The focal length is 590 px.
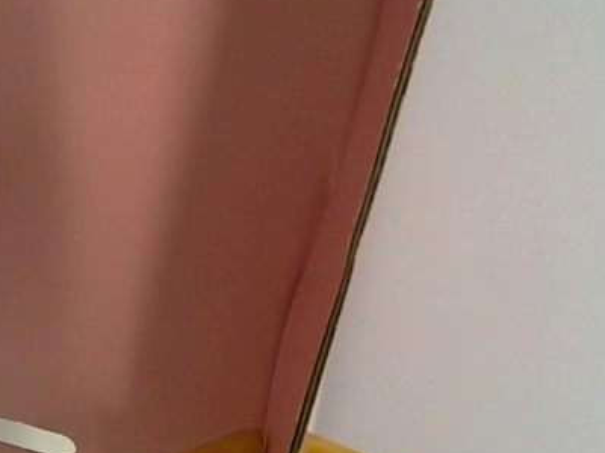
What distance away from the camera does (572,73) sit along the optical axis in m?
0.45

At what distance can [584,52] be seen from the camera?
44.6cm

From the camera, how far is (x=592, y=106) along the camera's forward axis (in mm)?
457

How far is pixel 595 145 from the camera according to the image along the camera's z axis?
1.524 ft

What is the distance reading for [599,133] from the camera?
0.46 meters

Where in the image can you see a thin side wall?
[354, 126]
